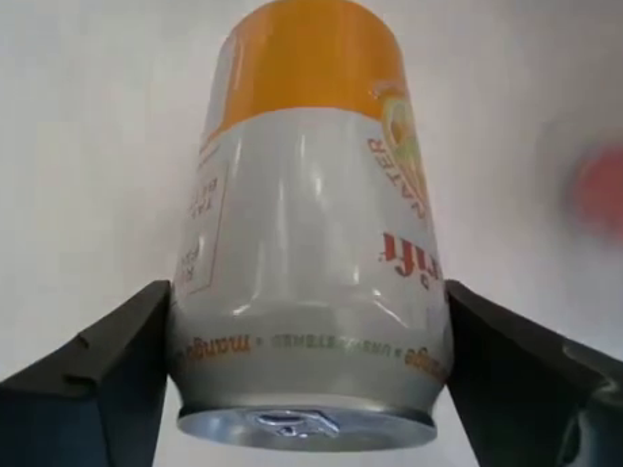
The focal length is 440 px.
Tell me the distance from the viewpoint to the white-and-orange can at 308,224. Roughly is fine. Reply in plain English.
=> Relative to the camera, the white-and-orange can at 308,224 sits at a depth of 4 in.
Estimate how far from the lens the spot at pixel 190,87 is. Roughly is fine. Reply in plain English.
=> In camera coordinates, the spot at pixel 190,87 has a depth of 10 in.
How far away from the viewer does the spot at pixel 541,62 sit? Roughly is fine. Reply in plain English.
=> Looking through the camera, the spot at pixel 541,62 is about 11 in away.
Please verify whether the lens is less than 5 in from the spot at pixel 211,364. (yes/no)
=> Yes.
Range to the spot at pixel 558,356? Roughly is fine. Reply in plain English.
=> The spot at pixel 558,356 appears at a camera distance of 3 in.
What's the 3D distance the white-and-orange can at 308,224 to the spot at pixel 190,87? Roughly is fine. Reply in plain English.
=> In the real scene, the white-and-orange can at 308,224 and the spot at pixel 190,87 are separated by 8 in, point to point.
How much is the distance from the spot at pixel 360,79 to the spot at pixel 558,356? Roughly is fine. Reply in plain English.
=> The real-world distance between the spot at pixel 360,79 and the spot at pixel 558,356 is approximately 3 in.
